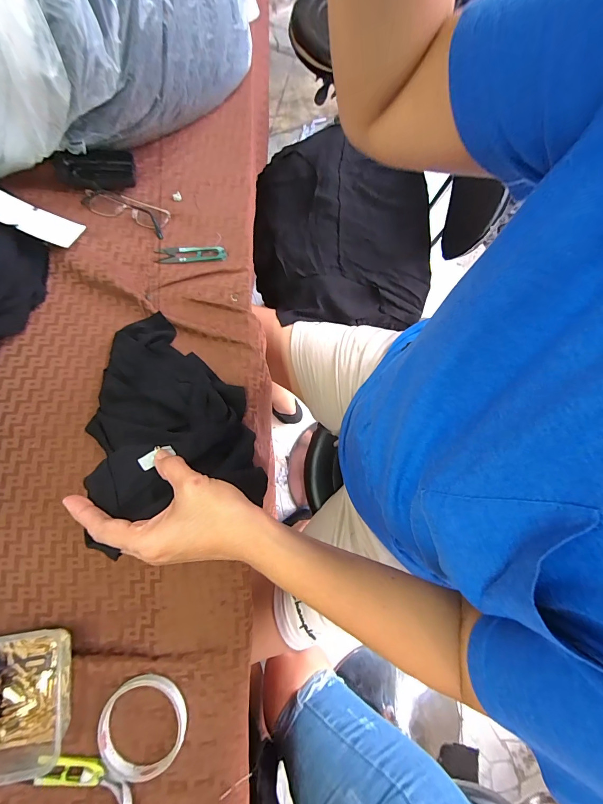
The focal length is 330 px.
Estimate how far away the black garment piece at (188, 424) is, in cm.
36.6
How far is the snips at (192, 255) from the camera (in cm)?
48.8
